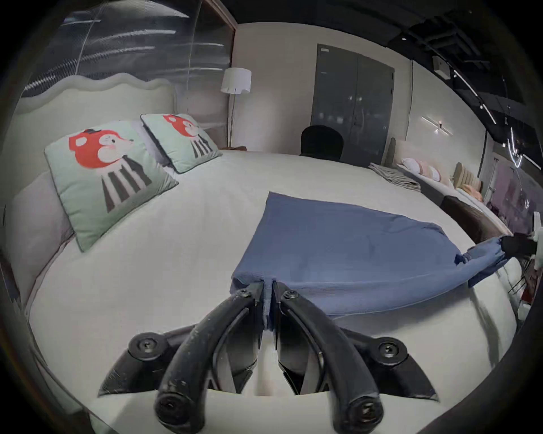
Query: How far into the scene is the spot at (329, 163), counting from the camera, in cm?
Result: ~103.7 centimeters
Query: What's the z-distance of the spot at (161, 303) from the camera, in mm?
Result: ~178 millimeters
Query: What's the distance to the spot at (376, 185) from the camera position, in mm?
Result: ~729 millimeters
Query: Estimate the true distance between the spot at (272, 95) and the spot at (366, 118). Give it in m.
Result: ~1.609 meters
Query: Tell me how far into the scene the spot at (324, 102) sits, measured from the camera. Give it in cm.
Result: ~204.8 centimeters
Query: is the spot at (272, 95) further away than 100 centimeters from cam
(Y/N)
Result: Y
